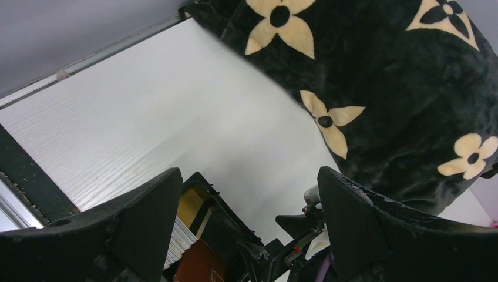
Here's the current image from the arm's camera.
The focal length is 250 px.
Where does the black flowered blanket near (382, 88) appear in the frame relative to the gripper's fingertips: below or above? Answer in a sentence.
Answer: The black flowered blanket near (382, 88) appears above the gripper's fingertips in the frame.
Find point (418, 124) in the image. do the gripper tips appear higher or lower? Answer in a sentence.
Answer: In the image, the gripper tips appear lower than point (418, 124).
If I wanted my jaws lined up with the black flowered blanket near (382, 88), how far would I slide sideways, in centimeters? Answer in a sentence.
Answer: The left/right displacement of the black flowered blanket near (382, 88) relative to the tool tip is 21.2 centimeters right.
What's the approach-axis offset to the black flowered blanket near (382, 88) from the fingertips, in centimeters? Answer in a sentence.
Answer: Moving straight along its axis, the tool tip reaches the level of the black flowered blanket near (382, 88) after 24.3 centimeters.
